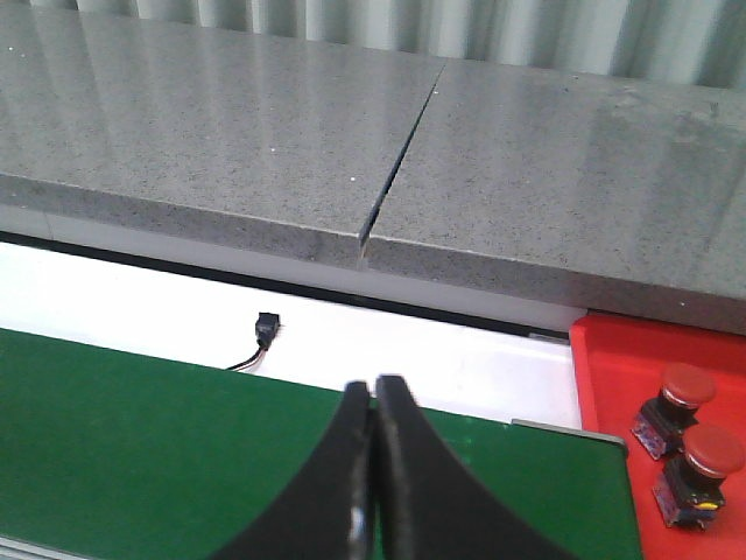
(1) What is the distance between the camera and the red button at (x=713, y=449)? A rough figure will do.
Solution: 15 inches.
(2) Which way and how far, horizontally and vertically, to line the fingers up with the red button at (x=713, y=449)? A rough figure will do.
Solution: Right: 9 inches, down: 7 inches.
